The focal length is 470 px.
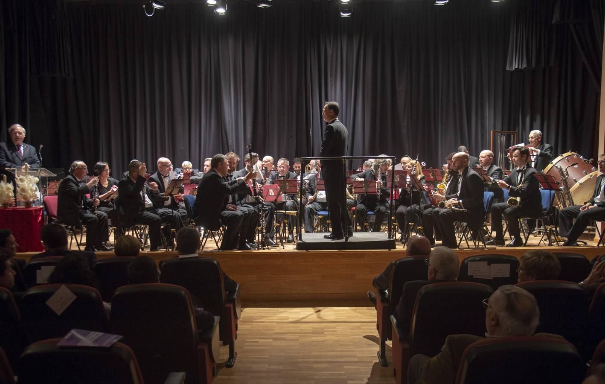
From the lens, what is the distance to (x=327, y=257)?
514cm

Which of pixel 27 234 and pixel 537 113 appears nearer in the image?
pixel 27 234

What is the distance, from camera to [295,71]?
10.4 meters

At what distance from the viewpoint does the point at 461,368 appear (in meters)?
1.60

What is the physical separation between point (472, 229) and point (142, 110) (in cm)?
764

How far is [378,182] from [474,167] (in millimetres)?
1456

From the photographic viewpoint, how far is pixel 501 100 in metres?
10.4

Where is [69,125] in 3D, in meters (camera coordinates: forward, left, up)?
(10.45, 5.20, 1.48)

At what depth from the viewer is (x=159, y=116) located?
10.5 metres

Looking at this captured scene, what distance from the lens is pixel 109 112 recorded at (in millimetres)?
10422

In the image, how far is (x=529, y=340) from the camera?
1.54 meters

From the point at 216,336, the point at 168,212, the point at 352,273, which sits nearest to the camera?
the point at 216,336

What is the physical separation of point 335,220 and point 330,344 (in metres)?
1.88

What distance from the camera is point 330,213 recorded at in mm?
5551

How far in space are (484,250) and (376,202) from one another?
267 centimetres

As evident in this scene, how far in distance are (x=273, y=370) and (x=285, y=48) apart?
8359 mm

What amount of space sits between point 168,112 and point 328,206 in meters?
6.32

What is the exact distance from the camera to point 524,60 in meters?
9.20

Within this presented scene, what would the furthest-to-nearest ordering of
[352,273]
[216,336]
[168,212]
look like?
[168,212] > [352,273] > [216,336]

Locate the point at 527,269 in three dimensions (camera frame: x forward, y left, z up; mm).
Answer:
(2816, -1352, -468)

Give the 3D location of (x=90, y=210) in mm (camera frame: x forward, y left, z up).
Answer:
(6605, 2991, -268)

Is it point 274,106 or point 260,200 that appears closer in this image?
point 260,200

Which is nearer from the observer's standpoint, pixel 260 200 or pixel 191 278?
pixel 191 278
